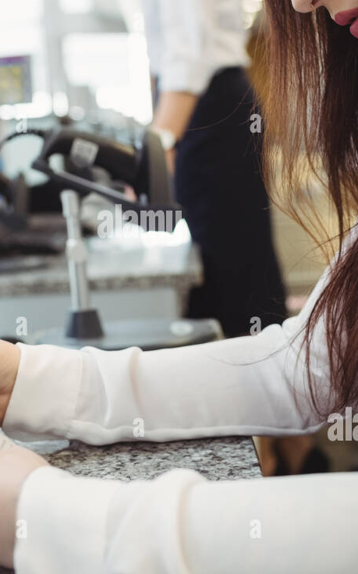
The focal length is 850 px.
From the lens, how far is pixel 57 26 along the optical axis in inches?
398

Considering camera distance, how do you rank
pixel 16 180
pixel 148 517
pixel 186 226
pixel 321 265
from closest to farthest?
pixel 148 517 < pixel 321 265 < pixel 16 180 < pixel 186 226

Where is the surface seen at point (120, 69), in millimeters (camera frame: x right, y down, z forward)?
(-1091, -4054, 15792)

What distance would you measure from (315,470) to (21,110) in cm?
150

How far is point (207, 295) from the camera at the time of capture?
6.89ft

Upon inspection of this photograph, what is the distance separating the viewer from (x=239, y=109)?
2144 millimetres

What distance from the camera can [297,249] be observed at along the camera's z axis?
11.3 feet

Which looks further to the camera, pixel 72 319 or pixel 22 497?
pixel 72 319

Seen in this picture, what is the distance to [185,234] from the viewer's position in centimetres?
269

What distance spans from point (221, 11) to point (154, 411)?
1.51 m

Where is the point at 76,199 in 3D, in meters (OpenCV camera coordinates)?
(-0.15, -0.13, 1.23)

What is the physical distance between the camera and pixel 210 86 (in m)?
2.09

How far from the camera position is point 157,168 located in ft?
3.94

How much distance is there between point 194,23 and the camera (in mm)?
1972

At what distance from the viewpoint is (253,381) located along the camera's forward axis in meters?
0.81

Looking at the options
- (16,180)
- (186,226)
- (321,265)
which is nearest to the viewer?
(321,265)

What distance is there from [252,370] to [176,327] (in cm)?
39

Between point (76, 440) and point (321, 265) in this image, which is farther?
point (321, 265)

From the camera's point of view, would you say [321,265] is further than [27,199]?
No

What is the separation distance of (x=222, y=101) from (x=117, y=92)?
8081 mm

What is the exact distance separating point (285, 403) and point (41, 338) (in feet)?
1.58

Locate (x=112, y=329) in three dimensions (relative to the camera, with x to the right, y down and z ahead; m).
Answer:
(-0.10, 0.06, 1.24)

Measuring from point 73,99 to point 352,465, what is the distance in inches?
145
